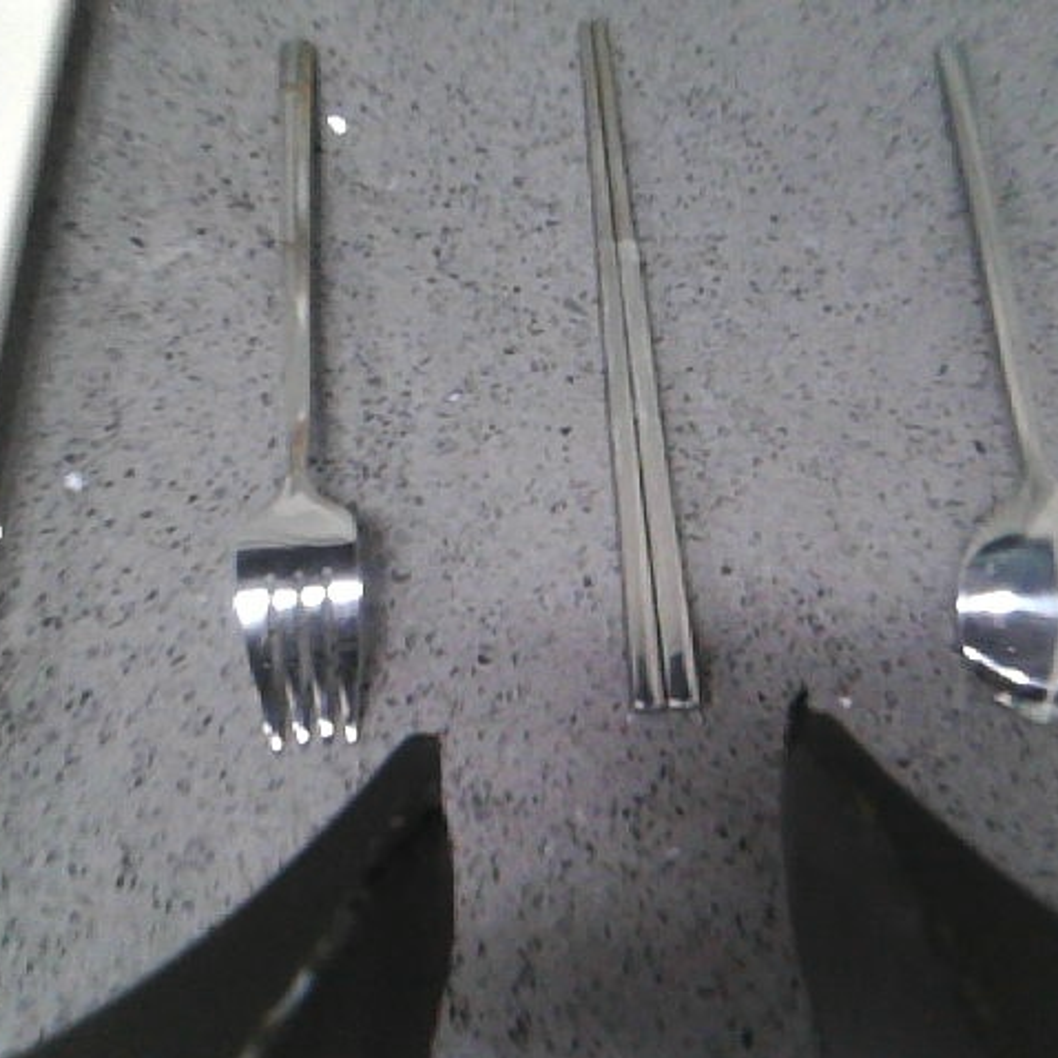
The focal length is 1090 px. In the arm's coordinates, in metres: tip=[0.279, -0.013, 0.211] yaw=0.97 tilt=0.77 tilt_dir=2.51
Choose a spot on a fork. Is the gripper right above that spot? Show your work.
Fork: pixel (297, 552)
Where the gripper would land: (609, 885)
Gap right in the picture ≈ -0.062 m
Gap up in the picture ≈ 0.064 m
Picture right, in the arm's axes = (cos(yaw), sin(yaw)) = (cos(0.97), sin(0.97)) = (0.565, 0.825)
Picture up, in the arm's axes = (-sin(yaw), cos(yaw)) = (-0.825, 0.565)
Move = gap right · picture right + gap up · picture up = -0.062 · (0.565, 0.825) + 0.064 · (-0.825, 0.565) = (-0.088, -0.015) m
Target = tip + move = (0.279, -0.013) + (-0.088, -0.015) = (0.191, -0.028) m
Distance to move = √((-0.088)² + (-0.015)²) = 0.089 m
Lined up (within 0.02 m)? 0.089 ≥ 0.02, so no
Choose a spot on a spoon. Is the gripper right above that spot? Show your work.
Spoon: pixel (1043, 603)
Where the gripper would land: (609, 885)
Gap right in the picture ≈ 0.093 m
Gap up in the picture ≈ 0.055 m
Picture right, in the arm's axes = (cos(yaw), sin(yaw)) = (cos(0.97), sin(0.97)) = (0.565, 0.825)
Picture up, in the arm's axes = (-sin(yaw), cos(yaw)) = (-0.825, 0.565)
Move = gap right · picture right + gap up · picture up = 0.093 · (0.565, 0.825) + 0.055 · (-0.825, 0.565) = (0.007, 0.108) m
Target = tip + move = (0.279, -0.013) + (0.007, 0.108) = (0.286, 0.095) m
Distance to move = √(0.007² + 0.108²) = 0.108 m
Lined up (within 0.02 m)? 0.108 ≥ 0.02, so no
